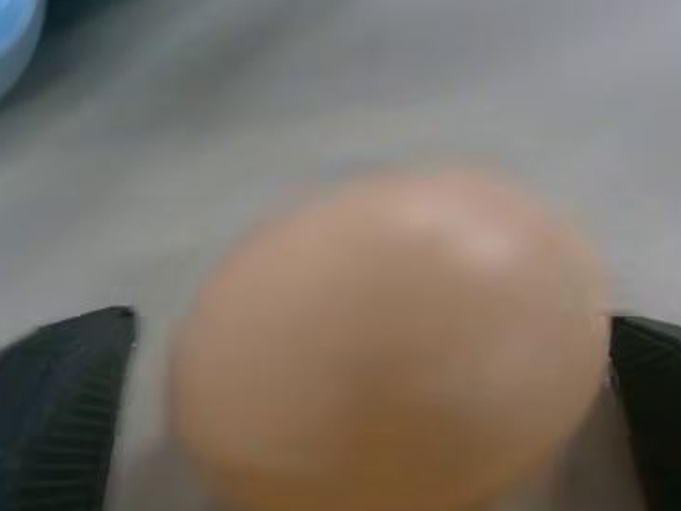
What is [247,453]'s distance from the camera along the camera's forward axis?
0.255 ft

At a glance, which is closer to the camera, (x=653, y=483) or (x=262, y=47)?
(x=653, y=483)

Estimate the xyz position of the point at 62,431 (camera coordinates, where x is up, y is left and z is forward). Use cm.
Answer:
(-1.7, 2.7, 7.0)

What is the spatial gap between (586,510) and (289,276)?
0.147 ft

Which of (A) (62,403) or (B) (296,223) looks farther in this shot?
(B) (296,223)

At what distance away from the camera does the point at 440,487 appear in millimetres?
79

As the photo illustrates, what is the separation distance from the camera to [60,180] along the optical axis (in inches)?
5.41

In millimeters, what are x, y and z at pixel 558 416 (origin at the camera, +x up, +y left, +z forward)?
(-19, -25, 84)

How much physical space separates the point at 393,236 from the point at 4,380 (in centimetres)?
4.6

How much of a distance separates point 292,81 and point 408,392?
9.3 centimetres

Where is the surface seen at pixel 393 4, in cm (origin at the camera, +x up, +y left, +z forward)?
(5.6, -1.2, 16.7)

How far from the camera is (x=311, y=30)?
0.164 metres

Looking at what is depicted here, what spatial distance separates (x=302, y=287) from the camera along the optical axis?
3.46 inches

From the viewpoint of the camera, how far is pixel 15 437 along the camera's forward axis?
6.3cm

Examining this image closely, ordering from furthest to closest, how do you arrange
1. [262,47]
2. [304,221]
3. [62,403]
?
1. [262,47]
2. [304,221]
3. [62,403]

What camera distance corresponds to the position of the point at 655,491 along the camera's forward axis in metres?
0.083

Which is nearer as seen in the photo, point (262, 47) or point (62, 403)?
point (62, 403)

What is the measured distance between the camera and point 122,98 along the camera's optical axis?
0.503ft

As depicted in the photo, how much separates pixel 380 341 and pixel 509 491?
2.3 cm

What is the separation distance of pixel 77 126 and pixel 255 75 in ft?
0.123

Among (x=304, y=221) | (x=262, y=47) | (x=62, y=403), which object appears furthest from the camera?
(x=262, y=47)

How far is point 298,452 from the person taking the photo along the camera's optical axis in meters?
0.076
